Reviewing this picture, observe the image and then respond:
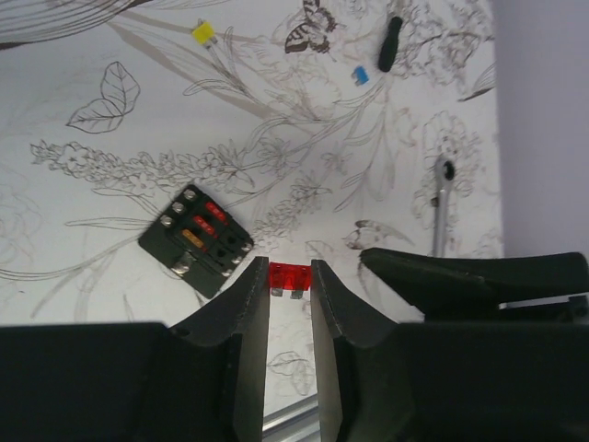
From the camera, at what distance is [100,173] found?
28.8cm

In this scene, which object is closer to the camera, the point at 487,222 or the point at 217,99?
the point at 217,99

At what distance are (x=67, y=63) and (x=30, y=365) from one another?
0.32m

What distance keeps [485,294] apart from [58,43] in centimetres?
34.8

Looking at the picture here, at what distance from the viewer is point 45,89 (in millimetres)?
267

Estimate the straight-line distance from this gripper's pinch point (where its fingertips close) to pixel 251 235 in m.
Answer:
0.21

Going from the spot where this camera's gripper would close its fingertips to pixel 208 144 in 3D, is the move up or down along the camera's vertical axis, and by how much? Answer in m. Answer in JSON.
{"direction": "up", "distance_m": 0.090}

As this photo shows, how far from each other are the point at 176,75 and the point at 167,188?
100 mm

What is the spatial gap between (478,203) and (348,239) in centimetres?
26.8

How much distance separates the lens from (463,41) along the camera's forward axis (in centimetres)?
53.2

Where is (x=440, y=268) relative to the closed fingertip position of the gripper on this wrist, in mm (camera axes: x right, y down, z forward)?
(91, 9, 59)

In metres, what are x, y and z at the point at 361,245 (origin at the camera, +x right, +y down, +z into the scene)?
(0.080, 0.028, 0.437)

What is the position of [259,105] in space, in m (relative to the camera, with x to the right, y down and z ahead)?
(-0.035, -0.117, 0.361)

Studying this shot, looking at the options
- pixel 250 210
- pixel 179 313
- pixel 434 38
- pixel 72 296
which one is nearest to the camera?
pixel 72 296

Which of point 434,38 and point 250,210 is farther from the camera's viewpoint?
point 434,38

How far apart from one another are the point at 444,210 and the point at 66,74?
463mm

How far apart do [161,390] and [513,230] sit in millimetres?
686

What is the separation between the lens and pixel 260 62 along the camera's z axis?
36.0cm

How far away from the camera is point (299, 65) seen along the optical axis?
1.261 ft

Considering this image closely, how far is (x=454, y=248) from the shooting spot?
1.748 feet

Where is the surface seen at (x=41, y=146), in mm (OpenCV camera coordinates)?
(-190, -56, 267)

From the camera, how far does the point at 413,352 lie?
3.3 cm

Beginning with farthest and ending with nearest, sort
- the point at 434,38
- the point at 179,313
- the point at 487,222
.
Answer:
1. the point at 487,222
2. the point at 434,38
3. the point at 179,313

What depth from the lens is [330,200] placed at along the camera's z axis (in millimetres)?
410

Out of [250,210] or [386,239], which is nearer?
[250,210]

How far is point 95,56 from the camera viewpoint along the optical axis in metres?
0.28

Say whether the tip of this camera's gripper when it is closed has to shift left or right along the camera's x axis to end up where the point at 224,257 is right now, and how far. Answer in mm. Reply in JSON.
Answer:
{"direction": "left", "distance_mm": 57}
